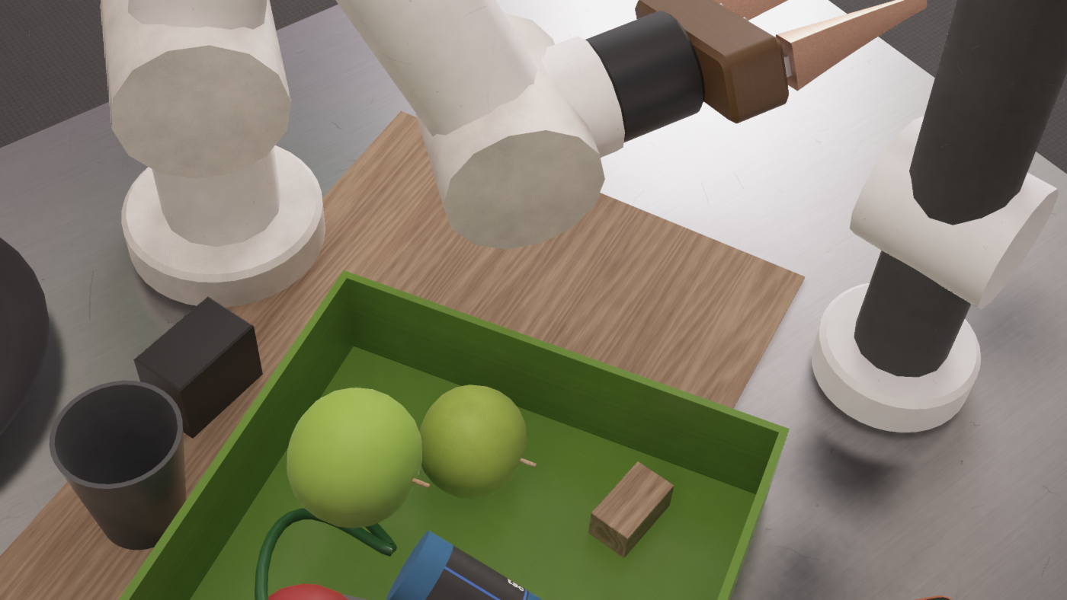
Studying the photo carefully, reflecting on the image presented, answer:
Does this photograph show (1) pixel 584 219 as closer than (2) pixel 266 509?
No

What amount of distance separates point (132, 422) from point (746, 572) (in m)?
0.385

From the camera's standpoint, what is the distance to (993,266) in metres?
0.780

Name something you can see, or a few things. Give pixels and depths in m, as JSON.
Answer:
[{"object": "block", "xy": [203, 363], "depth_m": 0.863}]

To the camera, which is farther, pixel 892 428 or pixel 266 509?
pixel 892 428

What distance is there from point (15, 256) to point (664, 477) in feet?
1.550

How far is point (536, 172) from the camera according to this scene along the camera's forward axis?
2.872 ft

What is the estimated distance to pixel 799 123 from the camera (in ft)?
3.636

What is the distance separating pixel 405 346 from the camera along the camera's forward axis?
915 mm

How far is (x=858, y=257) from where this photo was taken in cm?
101.8

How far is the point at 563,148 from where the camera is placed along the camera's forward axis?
86.5 centimetres

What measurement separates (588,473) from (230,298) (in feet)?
0.911

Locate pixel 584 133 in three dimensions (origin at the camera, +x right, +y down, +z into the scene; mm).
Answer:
(32, -106, 875)

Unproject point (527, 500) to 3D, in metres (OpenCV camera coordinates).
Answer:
(-0.004, 0.127, 0.869)

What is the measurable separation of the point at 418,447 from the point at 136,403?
17.7 centimetres

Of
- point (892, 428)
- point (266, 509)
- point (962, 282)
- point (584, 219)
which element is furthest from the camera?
point (584, 219)

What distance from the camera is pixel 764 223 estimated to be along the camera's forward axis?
1.037 m

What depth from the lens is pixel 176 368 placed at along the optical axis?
0.860 metres
